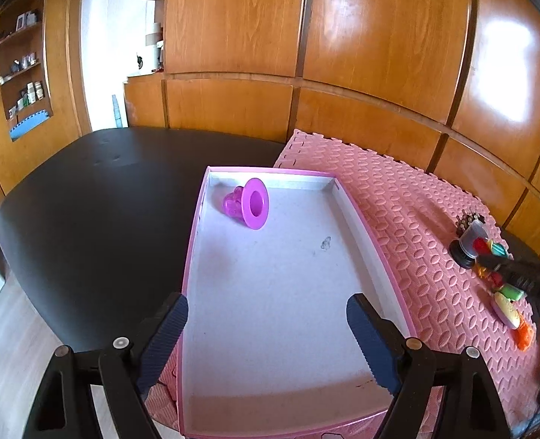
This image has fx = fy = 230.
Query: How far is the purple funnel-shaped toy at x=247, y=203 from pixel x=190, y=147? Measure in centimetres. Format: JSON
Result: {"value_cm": 34.9}
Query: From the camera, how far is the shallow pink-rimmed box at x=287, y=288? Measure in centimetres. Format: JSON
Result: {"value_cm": 20.9}
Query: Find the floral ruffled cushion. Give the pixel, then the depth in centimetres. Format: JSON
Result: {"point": null, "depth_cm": null}
